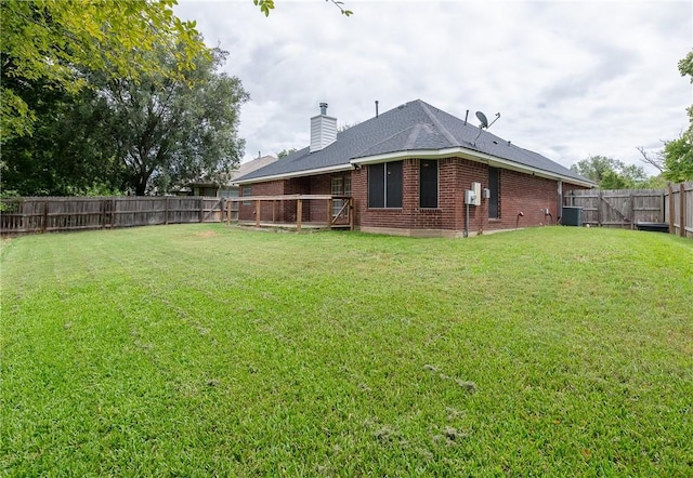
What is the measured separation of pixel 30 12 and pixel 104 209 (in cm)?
1630

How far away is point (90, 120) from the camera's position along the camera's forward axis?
20.8 meters

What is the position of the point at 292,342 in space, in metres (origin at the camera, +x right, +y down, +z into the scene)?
(-0.46, 0.89, 3.15)

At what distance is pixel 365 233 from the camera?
11664 mm

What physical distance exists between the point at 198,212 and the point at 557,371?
74.1 feet

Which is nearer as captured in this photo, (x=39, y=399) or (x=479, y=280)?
(x=39, y=399)

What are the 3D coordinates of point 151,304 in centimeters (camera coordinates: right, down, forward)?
(-226, 76, 425)

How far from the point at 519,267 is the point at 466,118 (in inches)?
398

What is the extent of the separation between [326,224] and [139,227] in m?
11.1

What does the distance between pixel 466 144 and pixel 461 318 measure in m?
8.15

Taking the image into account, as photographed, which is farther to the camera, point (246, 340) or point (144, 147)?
point (144, 147)

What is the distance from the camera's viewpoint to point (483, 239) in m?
9.40

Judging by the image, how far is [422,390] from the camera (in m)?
2.38

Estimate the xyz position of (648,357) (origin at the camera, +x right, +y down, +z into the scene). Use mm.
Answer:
(2220, 873, 2703)

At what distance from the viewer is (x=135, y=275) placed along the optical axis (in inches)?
231

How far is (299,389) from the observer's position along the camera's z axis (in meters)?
2.42

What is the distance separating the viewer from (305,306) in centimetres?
409

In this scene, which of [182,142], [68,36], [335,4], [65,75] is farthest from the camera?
[182,142]

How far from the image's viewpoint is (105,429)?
2064 mm

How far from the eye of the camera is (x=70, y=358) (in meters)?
2.90

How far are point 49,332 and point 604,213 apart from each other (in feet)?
66.7

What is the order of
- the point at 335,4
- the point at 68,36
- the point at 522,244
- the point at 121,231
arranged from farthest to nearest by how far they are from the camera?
the point at 121,231 > the point at 522,244 > the point at 68,36 > the point at 335,4

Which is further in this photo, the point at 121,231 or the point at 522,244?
the point at 121,231
